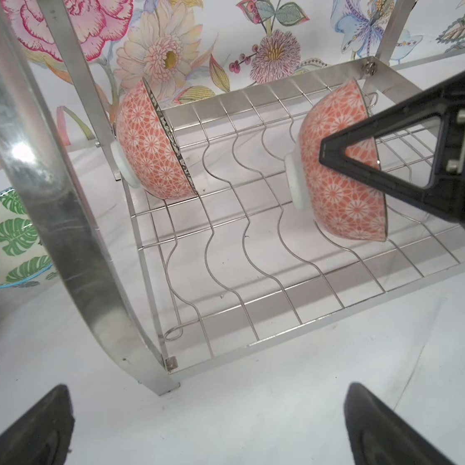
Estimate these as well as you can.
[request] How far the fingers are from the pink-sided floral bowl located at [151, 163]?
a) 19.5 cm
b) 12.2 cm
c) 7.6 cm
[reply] a)
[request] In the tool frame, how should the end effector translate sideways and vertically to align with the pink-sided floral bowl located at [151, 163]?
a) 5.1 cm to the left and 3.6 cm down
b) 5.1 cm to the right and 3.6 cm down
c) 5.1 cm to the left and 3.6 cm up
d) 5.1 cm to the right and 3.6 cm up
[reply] c)
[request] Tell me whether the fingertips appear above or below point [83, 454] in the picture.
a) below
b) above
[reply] b)
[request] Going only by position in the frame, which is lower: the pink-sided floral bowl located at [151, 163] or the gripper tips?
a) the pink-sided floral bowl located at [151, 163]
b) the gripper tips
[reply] b)
